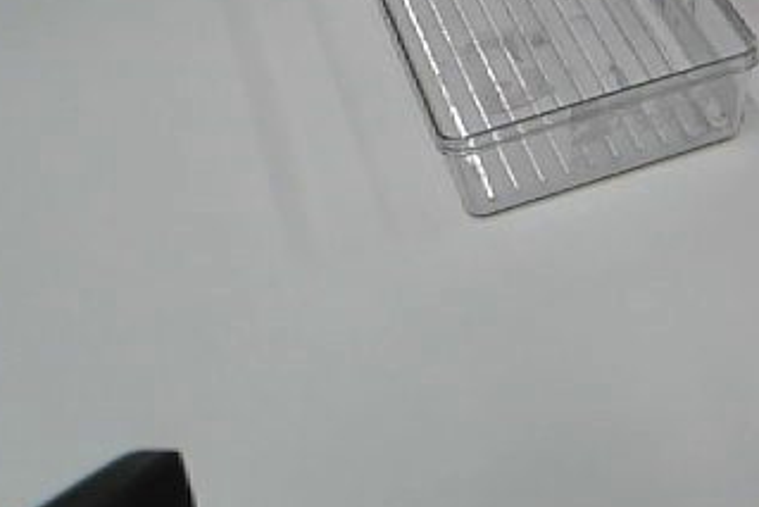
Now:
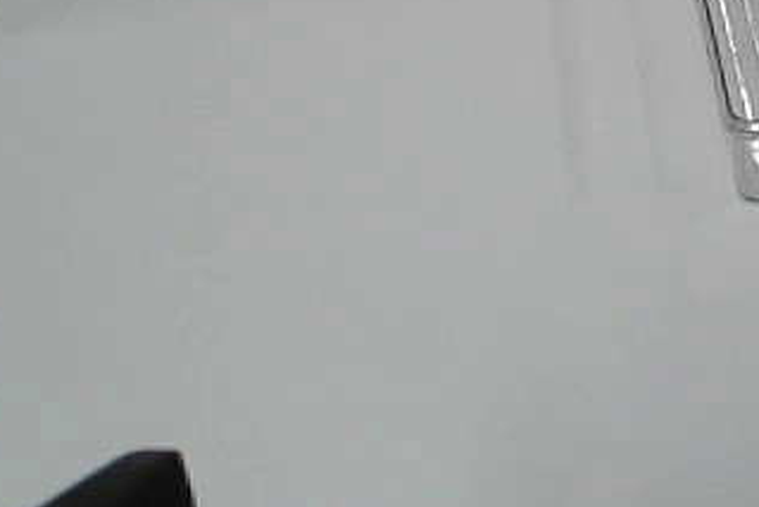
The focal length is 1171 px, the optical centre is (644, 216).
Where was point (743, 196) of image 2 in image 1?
[470, 213]
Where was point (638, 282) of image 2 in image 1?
[381, 320]
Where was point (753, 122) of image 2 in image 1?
[467, 138]
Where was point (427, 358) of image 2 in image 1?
hidden
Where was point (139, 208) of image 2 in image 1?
out of view
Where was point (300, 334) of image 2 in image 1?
[19, 454]
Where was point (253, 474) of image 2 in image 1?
out of view
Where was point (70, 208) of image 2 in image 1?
out of view
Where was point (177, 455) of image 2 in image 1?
on the gripper
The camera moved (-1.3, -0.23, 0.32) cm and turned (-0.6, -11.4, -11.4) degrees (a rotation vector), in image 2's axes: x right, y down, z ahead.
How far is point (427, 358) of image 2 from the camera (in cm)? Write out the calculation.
Same point in image 1: hidden, so can't triangulate
Estimated depth ≈ 43.0 cm
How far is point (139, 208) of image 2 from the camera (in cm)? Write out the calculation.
Same point in image 1: out of view, so can't triangulate
Estimated depth ≈ 48.4 cm
